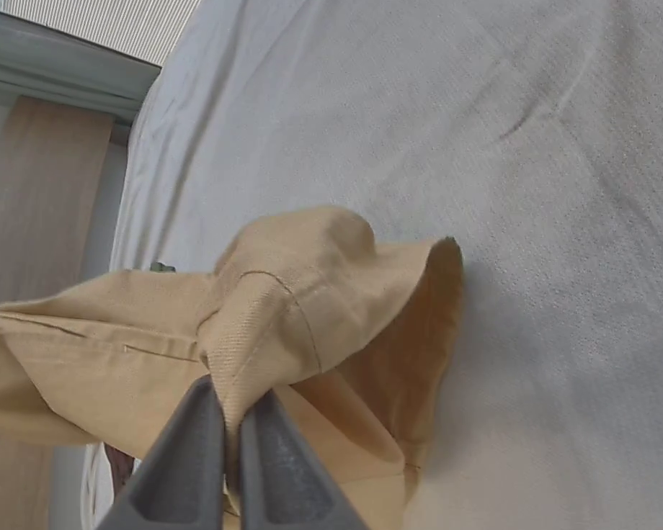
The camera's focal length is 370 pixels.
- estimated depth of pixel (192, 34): 32.2 inches.
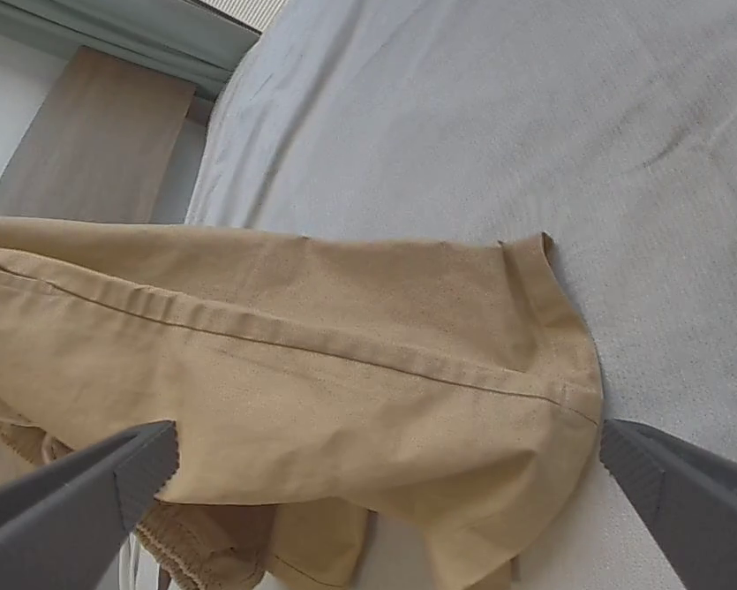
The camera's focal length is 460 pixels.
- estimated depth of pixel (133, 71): 47.1 inches.
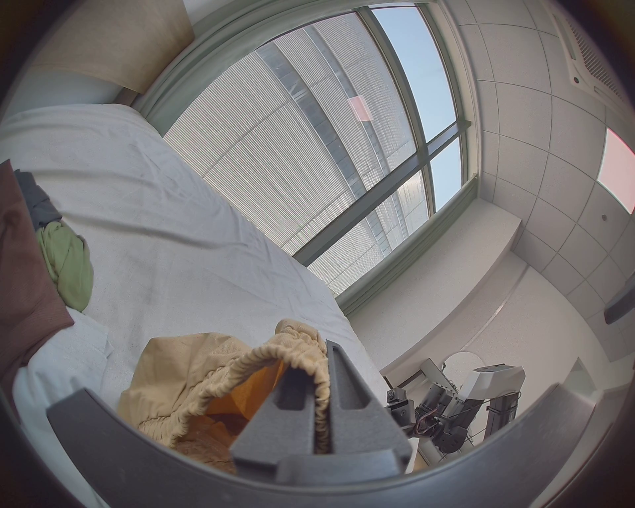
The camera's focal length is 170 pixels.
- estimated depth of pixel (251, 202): 44.3 inches.
